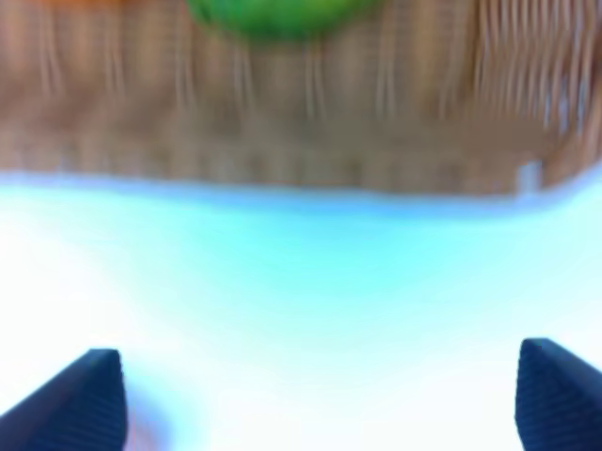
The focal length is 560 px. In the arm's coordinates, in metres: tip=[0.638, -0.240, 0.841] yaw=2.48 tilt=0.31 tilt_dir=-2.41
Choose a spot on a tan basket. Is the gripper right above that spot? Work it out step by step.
Tan basket: at (431, 98)
Where the gripper would land: (294, 281)
Gap right in the image ~ 0.055 m
Gap up in the image ~ 0.074 m
Image right, in the arm's axes = (cos(yaw), sin(yaw)) = (cos(2.48), sin(2.48)) = (-0.789, 0.614)
Image up, in the arm's axes = (-sin(yaw), cos(yaw)) = (-0.614, -0.789)
Move = gap right * image right + gap up * image up = 0.055 * (-0.789, 0.614) + 0.074 * (-0.614, -0.789) = (-0.089, -0.025) m
Target = tip + move = (0.638, -0.240) + (-0.089, -0.025) = (0.549, -0.265) m
Distance to move = sqrt((-0.089)**2 + (-0.025)**2) = 0.092 m
Lined up (within 0.02 m)? 0.092 >= 0.02, so no
